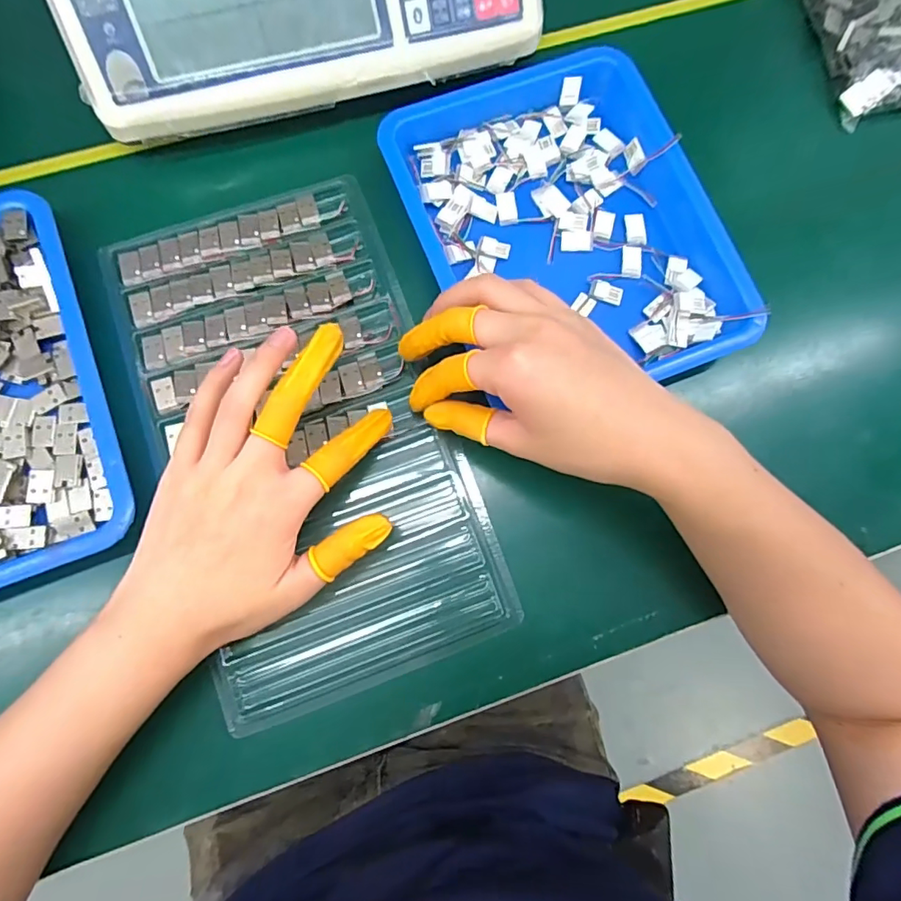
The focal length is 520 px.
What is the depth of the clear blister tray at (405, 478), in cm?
29.9
